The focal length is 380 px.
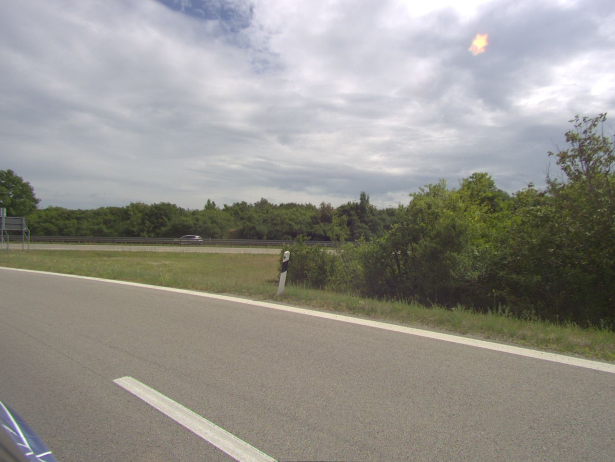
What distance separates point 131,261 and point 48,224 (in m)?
53.3

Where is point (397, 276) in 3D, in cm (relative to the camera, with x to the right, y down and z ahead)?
(324, 159, 1369)

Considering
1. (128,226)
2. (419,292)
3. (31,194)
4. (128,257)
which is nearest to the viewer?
(419,292)

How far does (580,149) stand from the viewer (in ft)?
30.8

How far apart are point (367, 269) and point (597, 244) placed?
23.8ft

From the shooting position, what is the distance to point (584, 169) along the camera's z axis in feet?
30.6

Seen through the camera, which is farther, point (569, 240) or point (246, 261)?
point (246, 261)

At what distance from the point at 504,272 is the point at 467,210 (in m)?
3.90

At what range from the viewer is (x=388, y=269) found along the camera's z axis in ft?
46.7

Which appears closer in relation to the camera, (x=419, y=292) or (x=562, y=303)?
(x=562, y=303)

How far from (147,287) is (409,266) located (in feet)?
27.7

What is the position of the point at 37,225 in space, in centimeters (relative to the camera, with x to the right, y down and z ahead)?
(-4562, -88, 6596)

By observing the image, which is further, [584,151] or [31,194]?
[31,194]

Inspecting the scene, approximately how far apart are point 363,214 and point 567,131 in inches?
2203

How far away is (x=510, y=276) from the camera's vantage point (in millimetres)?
9459

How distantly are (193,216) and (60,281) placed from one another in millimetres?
60660

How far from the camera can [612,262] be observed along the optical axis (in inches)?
317

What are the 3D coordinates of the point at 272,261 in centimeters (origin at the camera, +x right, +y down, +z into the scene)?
(-265, 226, 2952)

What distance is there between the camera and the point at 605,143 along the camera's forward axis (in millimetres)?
8935

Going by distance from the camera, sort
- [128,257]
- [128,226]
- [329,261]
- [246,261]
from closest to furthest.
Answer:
[329,261] < [246,261] < [128,257] < [128,226]

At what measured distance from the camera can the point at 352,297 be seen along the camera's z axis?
1362cm

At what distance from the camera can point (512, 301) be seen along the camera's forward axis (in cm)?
1000

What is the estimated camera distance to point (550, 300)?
954 cm
